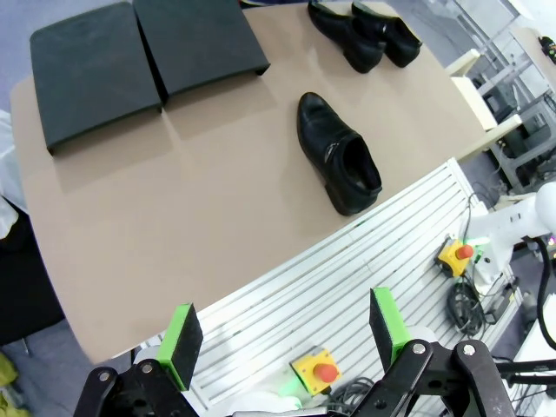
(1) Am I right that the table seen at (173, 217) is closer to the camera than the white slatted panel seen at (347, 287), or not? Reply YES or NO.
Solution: YES.
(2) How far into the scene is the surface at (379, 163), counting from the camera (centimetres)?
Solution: Depth: 67cm.
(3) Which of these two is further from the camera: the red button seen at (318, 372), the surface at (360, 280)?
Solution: It's the surface at (360, 280).
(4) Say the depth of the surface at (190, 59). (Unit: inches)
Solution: 20in.
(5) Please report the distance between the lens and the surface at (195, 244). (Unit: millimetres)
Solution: It's roughly 501mm from the lens.
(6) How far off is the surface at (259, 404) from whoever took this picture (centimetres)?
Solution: 52cm or so.
